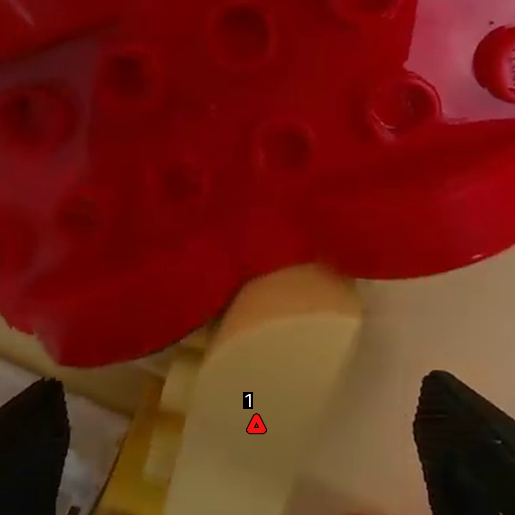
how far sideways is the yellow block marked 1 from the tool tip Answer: 0.2 cm to the right
